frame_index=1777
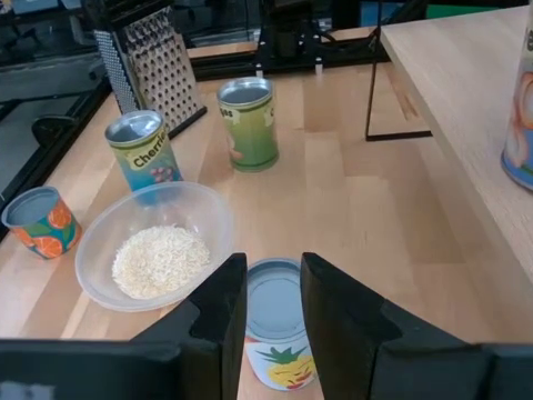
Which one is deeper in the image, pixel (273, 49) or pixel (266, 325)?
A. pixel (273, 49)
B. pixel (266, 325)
A.
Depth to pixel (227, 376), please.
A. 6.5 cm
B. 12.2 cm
A.
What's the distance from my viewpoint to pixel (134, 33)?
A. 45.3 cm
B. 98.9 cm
A.
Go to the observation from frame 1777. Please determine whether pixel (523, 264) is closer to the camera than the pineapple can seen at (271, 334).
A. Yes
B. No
A.
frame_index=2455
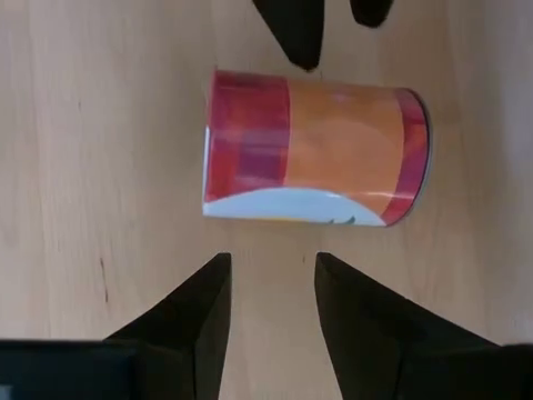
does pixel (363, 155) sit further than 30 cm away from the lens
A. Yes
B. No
B.
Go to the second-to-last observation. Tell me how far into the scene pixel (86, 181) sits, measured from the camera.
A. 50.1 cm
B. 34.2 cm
A.
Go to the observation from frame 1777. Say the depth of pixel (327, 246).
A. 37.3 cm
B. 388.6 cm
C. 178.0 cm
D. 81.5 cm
A.
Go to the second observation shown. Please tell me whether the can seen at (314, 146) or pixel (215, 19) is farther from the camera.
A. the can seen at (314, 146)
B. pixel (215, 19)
B.
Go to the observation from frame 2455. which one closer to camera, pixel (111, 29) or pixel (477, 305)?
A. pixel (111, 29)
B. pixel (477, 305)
A.
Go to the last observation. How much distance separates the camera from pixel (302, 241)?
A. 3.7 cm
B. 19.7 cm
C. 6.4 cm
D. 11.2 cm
B.
